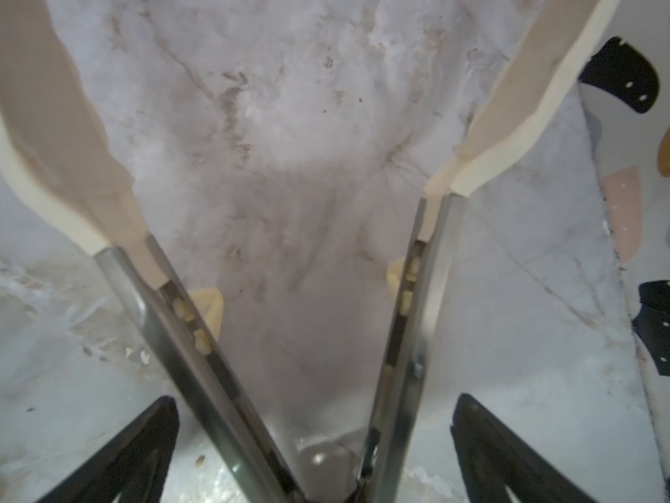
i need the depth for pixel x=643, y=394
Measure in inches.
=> 5.8
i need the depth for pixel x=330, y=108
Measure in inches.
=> 4.6
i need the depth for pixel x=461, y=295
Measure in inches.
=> 5.0
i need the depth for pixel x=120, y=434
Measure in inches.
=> 2.8
